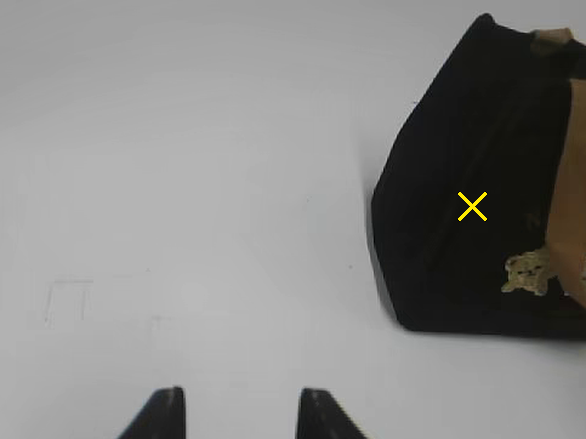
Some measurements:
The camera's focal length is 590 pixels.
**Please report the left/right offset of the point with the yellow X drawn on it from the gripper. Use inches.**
right by 5.5 inches

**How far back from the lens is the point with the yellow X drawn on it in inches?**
14.1 inches

